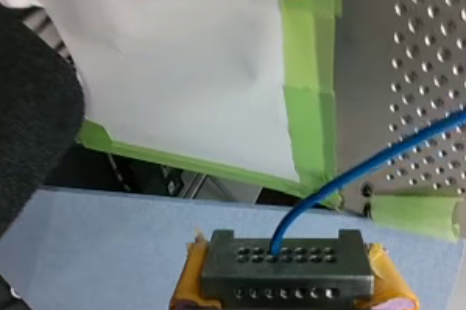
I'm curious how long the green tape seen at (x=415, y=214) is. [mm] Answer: 76 millimeters
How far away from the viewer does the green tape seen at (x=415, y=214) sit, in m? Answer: 0.432 meters
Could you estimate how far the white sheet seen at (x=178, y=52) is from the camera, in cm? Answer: 40.9 centimeters
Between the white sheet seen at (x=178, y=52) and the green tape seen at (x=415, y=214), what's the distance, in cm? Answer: 25.7 centimeters
